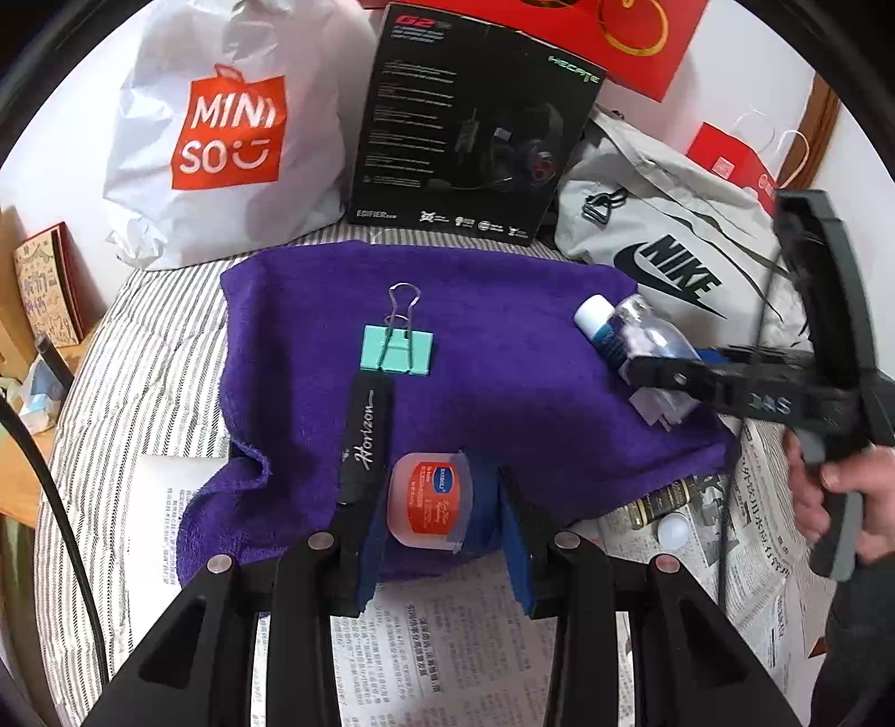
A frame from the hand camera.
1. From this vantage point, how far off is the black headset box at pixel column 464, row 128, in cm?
About 24.7 cm.
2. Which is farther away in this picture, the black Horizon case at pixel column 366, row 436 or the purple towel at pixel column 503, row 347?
The more distant is the purple towel.
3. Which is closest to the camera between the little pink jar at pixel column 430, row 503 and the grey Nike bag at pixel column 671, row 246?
The little pink jar is nearer the lens.
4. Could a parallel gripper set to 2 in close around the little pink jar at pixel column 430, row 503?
yes
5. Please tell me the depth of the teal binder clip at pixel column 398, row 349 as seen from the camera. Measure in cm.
Approximately 20.8 cm.
